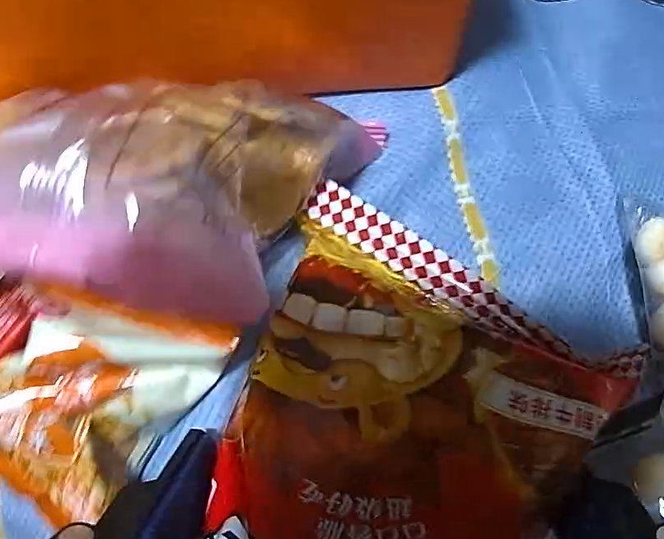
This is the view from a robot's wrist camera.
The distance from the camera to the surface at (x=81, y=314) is 4.2 in.
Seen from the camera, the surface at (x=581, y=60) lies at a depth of 6.1 in.
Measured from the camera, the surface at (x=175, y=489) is 3.4 in away.
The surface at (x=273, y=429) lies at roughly 3.8 in from the camera.
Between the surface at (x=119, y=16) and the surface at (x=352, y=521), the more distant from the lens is the surface at (x=119, y=16).
